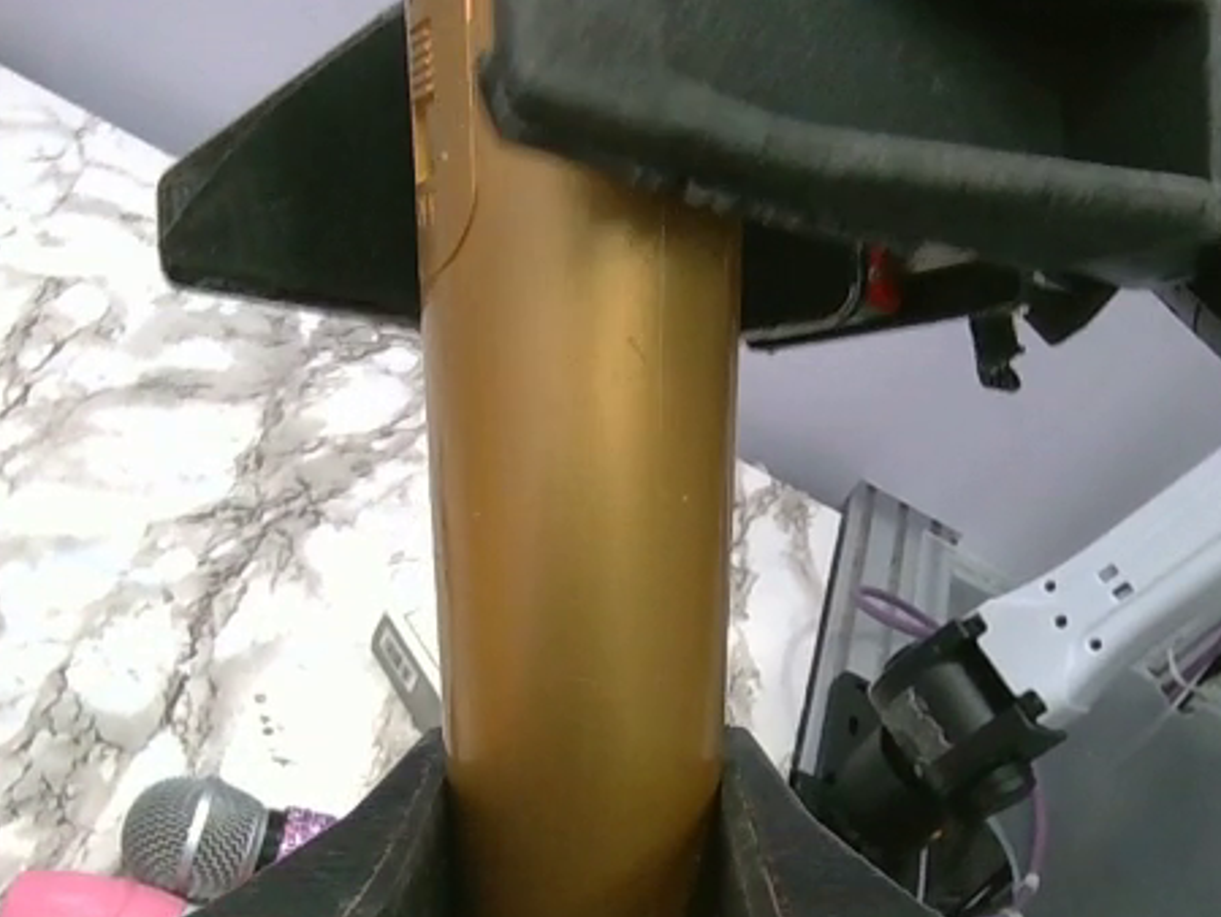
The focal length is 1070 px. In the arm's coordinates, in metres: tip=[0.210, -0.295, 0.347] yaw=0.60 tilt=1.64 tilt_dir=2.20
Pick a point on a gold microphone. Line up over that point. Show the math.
Gold microphone: pixel (582, 299)
Spot straight below the gripper: (593, 752)
Error right in the picture: about -0.026 m
Error up in the picture: about -0.002 m
Picture right, in the arm's axes = (cos(yaw), sin(yaw)) = (cos(0.60), sin(0.60)) = (0.825, 0.565)
Picture up, in the arm's axes = (-sin(yaw), cos(yaw)) = (-0.565, 0.825)
Move = error right * picture right + error up * picture up = -0.026 * (0.825, 0.565) + (-0.002) * (-0.565, 0.825) = (-0.020, -0.016) m
Target = tip + move = (0.210, -0.295) + (-0.020, -0.016) = (0.190, -0.311) m
Length of the move = sqrt((-0.020)^2 + (-0.016)^2) = 0.026 m
Lined up to begin with (within 0.02 m)? 0.026 >= 0.02, so no
